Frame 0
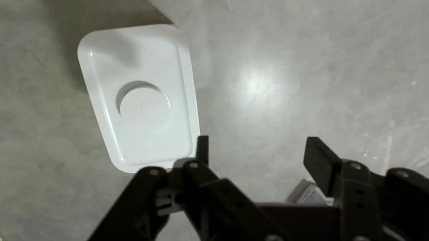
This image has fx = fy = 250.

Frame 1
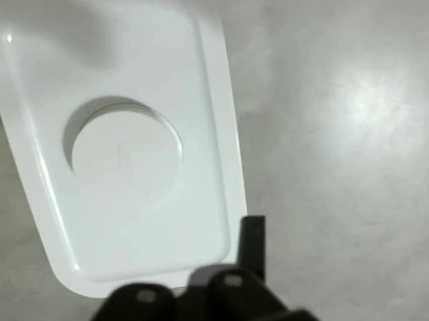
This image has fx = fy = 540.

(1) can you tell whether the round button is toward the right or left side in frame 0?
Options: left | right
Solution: left
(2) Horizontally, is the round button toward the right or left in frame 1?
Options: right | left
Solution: left
